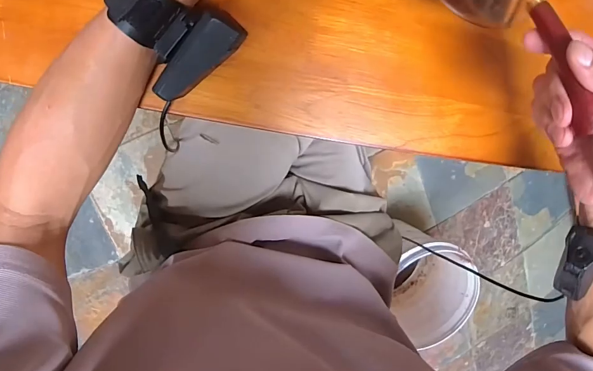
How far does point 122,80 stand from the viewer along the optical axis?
22.5 cm

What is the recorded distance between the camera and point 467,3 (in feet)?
0.696

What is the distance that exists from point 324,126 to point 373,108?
4.2 centimetres

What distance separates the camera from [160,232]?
16.76 inches

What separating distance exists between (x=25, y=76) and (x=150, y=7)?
5.75 inches

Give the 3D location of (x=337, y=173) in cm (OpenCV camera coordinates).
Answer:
(5.1, -1.5, 48.9)

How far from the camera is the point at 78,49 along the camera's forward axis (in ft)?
0.687

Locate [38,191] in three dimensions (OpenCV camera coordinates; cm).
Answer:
(-17.3, 1.2, 22.2)

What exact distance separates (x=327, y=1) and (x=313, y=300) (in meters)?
0.281

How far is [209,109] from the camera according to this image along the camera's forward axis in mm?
288

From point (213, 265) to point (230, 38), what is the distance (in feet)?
0.743

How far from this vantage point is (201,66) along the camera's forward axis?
9.43 inches

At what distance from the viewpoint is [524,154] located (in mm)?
330

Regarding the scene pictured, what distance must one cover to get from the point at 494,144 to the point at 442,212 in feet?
2.922

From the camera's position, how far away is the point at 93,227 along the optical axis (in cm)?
102.1

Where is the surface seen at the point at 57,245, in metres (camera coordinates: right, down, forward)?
(-0.174, 0.052, 0.248)

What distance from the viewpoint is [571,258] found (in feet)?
0.691
